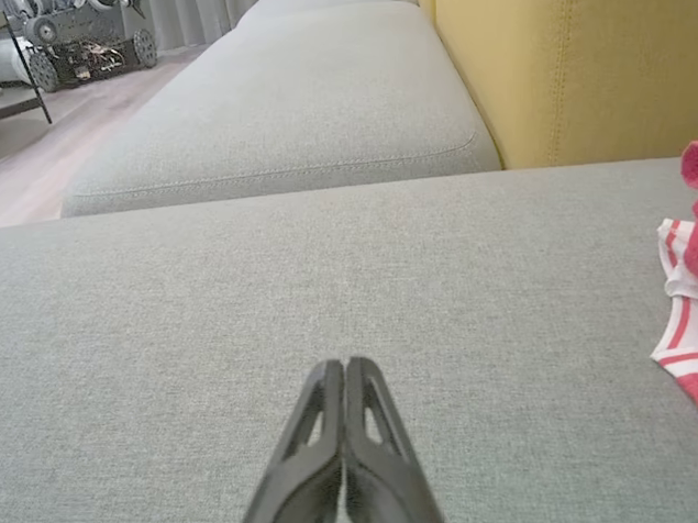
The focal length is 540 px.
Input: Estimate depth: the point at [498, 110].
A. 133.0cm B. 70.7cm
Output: B
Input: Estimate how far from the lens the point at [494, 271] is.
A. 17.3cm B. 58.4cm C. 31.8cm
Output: C
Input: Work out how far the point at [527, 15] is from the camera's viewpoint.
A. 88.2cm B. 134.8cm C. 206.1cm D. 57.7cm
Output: D
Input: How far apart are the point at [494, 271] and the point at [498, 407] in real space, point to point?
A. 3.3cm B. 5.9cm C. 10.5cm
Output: C
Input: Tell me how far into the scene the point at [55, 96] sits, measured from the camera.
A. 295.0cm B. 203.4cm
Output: A
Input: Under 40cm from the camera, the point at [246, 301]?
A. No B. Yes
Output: B
